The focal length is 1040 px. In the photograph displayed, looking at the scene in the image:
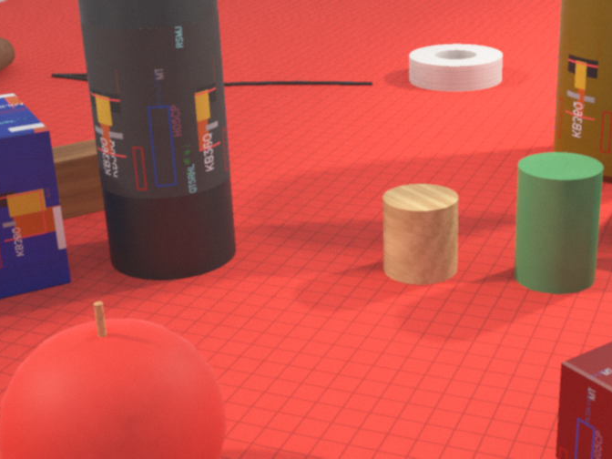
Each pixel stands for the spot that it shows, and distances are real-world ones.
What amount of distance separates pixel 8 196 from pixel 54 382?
0.183 meters

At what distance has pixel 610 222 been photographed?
0.516 meters

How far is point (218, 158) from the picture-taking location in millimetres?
470

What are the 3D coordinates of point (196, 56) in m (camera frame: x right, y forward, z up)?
(-0.047, 0.445, 0.074)

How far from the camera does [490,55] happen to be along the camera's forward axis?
0.773 metres

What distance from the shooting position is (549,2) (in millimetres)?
1055

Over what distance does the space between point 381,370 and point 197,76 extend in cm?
15.1

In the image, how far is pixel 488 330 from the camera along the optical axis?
41.8 centimetres

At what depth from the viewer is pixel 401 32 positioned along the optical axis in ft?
3.110

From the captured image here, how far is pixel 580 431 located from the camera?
0.322 metres

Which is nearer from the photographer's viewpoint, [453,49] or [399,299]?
[399,299]

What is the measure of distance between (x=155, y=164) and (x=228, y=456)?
155 millimetres

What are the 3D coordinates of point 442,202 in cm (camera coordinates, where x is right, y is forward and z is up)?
(6.0, 45.5, 1.2)

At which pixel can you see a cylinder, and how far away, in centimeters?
(557, 222), 43.3 centimeters

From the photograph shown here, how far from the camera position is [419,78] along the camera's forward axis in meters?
0.766

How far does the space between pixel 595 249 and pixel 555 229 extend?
24 mm
